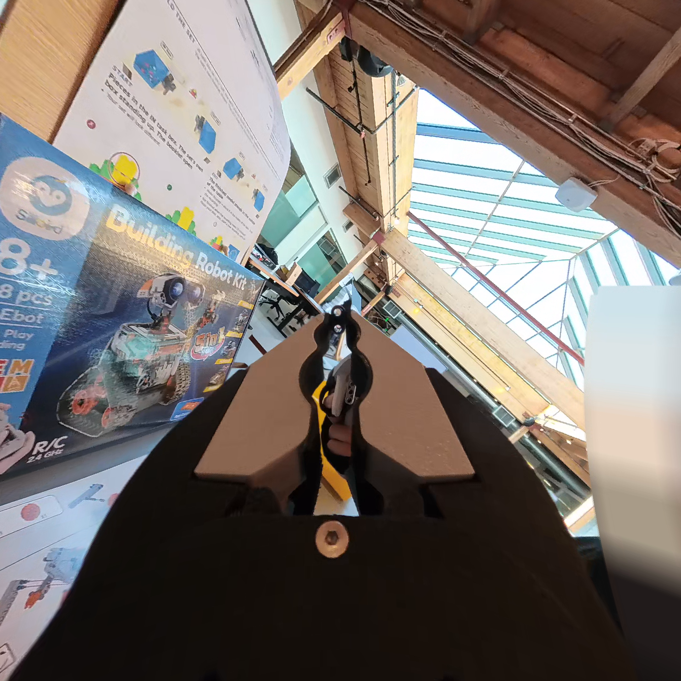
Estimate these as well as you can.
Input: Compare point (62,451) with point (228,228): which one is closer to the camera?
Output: point (62,451)
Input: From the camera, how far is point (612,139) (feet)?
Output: 6.5 feet
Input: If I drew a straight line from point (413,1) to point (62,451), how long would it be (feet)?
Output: 12.0 feet
